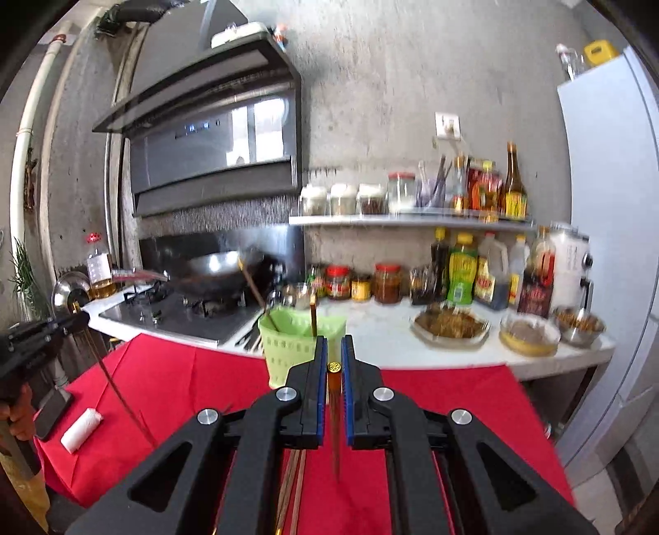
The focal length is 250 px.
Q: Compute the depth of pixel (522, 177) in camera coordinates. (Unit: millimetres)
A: 682 millimetres
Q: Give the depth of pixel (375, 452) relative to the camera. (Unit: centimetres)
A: 30.1 centimetres
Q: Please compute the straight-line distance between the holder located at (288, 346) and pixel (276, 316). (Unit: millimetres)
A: 84 millimetres
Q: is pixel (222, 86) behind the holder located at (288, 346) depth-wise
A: yes
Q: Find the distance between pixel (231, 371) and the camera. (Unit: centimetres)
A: 49.0 centimetres
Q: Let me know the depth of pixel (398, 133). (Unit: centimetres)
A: 73.4 centimetres
